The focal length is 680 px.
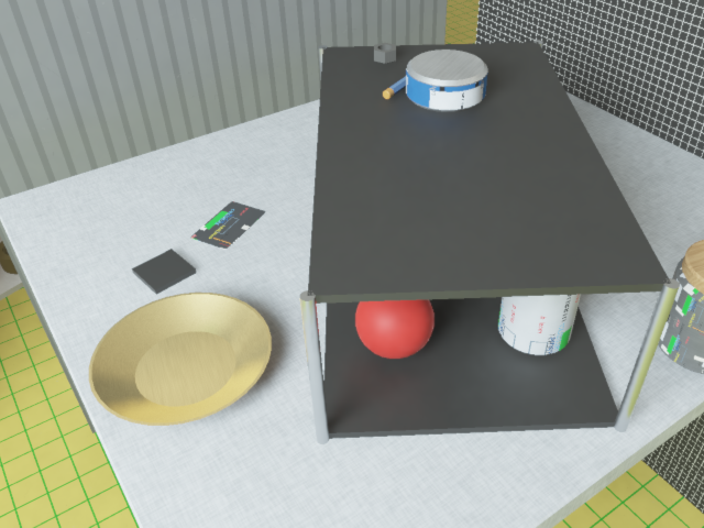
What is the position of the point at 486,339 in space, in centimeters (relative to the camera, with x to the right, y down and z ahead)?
(13.6, 7.6, 67.9)

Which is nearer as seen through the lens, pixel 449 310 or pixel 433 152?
pixel 433 152

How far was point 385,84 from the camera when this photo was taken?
755 millimetres

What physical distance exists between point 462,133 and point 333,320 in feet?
0.76

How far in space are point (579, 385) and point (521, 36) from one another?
2.372 feet

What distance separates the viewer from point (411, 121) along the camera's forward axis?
0.69m

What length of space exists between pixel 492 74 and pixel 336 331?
0.34 m

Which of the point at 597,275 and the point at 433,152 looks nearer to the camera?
the point at 597,275

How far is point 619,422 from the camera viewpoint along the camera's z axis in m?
0.59

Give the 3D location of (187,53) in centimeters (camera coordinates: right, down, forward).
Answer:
(-25.8, -33.1, 108.0)

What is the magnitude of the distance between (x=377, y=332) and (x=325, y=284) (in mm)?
137

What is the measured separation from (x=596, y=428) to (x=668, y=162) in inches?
19.45

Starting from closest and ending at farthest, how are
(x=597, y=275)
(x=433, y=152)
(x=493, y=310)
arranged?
1. (x=597, y=275)
2. (x=433, y=152)
3. (x=493, y=310)

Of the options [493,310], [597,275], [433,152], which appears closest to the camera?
[597,275]

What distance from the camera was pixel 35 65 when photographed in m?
0.97

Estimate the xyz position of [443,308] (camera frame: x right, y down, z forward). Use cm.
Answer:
(9.7, 4.7, 71.5)

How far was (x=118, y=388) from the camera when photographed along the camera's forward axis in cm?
64.4

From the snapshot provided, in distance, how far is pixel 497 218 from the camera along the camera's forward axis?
55.8cm

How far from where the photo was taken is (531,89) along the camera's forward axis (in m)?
0.73

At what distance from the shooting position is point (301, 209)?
0.88 m

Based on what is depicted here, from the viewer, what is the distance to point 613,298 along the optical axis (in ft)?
2.39

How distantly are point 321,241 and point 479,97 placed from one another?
271 mm
